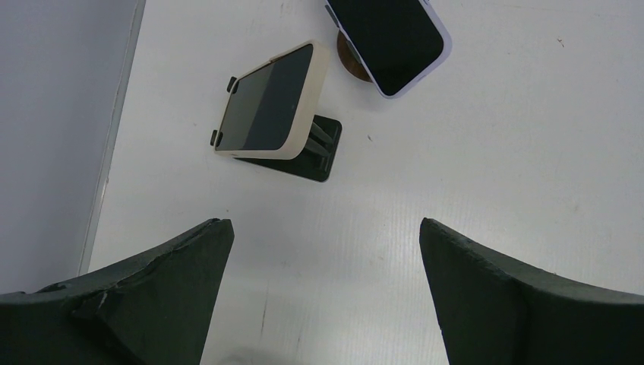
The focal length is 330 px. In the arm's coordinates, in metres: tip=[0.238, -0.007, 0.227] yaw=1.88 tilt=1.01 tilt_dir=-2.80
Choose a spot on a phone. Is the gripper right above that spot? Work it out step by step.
Phone: at (266, 121)
Spot straight below the gripper: (336, 228)
Error right in the image ~ -0.043 m
Error up in the image ~ 0.072 m
Image right, in the arm's axes = (cos(yaw), sin(yaw)) = (cos(1.88), sin(1.88)) = (-0.304, 0.953)
Image up, in the arm's axes = (-sin(yaw), cos(yaw)) = (-0.953, -0.304)
Move = error right * image right + error up * image up = -0.043 * (-0.304, 0.953) + 0.072 * (-0.953, -0.304) = (-0.056, -0.063) m
New position = tip + move = (0.238, -0.007) + (-0.056, -0.063) = (0.182, -0.070) m
Distance to move = sqrt((-0.056)**2 + (-0.063)**2) = 0.084 m
Lined up (within 0.02 m)? 0.084 >= 0.02, so no
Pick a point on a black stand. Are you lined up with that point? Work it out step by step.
Black stand: at (309, 166)
Spot straight below the gripper: (336, 228)
Error right in the image ~ -0.028 m
Error up in the image ~ 0.064 m
Image right, in the arm's axes = (cos(yaw), sin(yaw)) = (cos(1.88), sin(1.88)) = (-0.304, 0.953)
Image up, in the arm's axes = (-sin(yaw), cos(yaw)) = (-0.953, -0.304)
Move = error right * image right + error up * image up = -0.028 * (-0.304, 0.953) + 0.064 * (-0.953, -0.304) = (-0.052, -0.046) m
New position = tip + move = (0.238, -0.007) + (-0.052, -0.046) = (0.186, -0.053) m
Distance to move = sqrt((-0.052)**2 + (-0.046)**2) = 0.069 m
Lined up (within 0.02 m)? 0.069 >= 0.02, so no
